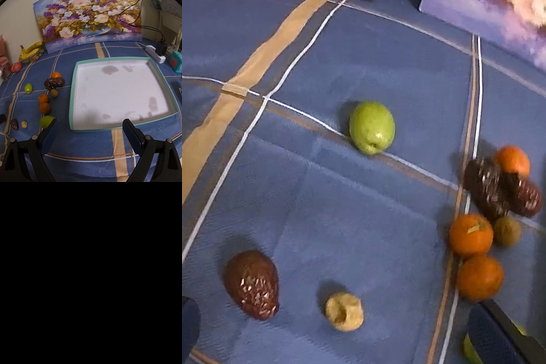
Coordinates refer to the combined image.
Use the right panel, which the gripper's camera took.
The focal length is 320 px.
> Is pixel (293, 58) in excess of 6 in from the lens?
Yes
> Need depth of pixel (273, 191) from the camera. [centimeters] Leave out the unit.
22.8
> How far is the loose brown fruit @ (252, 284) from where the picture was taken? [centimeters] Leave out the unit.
16.5
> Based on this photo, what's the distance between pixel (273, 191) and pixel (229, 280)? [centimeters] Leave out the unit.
8.1
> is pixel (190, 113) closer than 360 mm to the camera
Yes
